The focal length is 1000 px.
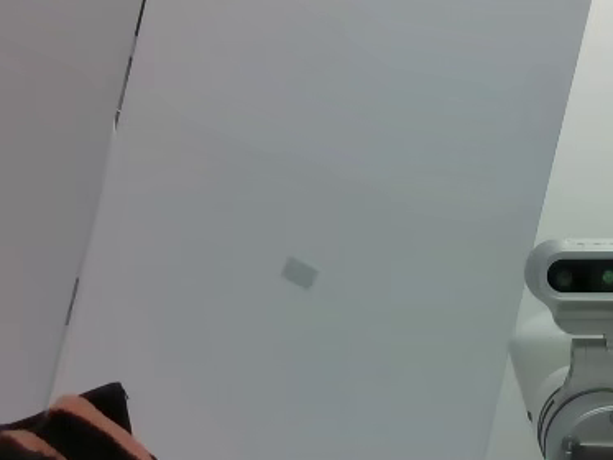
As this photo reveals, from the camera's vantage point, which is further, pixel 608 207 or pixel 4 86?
pixel 608 207

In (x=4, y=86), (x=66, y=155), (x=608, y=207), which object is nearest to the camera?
(x=4, y=86)

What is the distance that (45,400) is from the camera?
3.086ft

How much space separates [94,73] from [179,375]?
10.98 inches

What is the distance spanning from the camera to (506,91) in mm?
896

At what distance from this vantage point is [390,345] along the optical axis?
35.05 inches

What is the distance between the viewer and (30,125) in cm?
81.8

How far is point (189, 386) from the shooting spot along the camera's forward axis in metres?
0.921

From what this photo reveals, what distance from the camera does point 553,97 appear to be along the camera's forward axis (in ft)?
2.923

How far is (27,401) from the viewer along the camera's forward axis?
910mm

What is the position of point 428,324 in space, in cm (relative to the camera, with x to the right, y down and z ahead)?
(10.8, 8.5, 88.6)

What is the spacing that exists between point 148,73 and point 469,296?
0.362 meters

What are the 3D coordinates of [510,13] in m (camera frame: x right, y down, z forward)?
(0.183, -0.195, 0.903)

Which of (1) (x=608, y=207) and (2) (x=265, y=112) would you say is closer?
(2) (x=265, y=112)

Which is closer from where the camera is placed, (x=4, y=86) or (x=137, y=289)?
(x=4, y=86)

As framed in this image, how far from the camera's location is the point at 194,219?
935 mm

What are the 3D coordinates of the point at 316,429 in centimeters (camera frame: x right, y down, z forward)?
(0.9, 18.0, 89.4)

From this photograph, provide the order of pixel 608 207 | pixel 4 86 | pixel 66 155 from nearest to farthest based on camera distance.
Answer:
pixel 4 86 → pixel 66 155 → pixel 608 207

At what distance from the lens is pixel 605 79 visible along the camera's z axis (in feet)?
5.532

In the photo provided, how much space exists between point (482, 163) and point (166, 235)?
0.297 meters

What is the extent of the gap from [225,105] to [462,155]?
8.79 inches

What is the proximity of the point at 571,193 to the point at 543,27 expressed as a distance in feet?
2.689

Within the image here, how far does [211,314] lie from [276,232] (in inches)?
3.81
